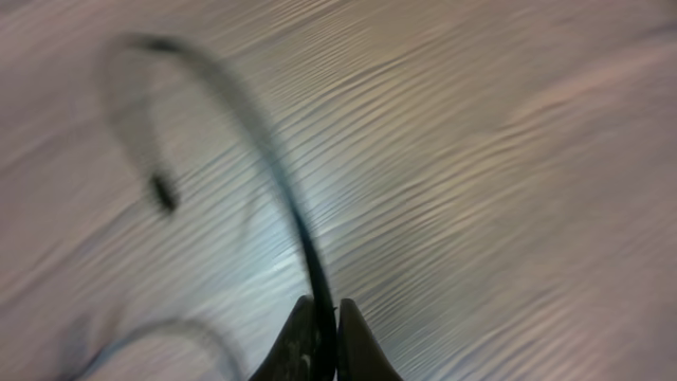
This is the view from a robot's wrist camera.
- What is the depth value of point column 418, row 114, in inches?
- Roughly 14.0 in
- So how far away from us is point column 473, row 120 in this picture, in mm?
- Roughly 356 mm
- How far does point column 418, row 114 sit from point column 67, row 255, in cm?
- Roughly 36.8 cm
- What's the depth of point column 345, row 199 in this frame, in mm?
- Roughly 338 mm
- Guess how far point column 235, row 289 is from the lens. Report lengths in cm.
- Roughly 32.0 cm
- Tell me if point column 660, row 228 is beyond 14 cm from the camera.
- Yes
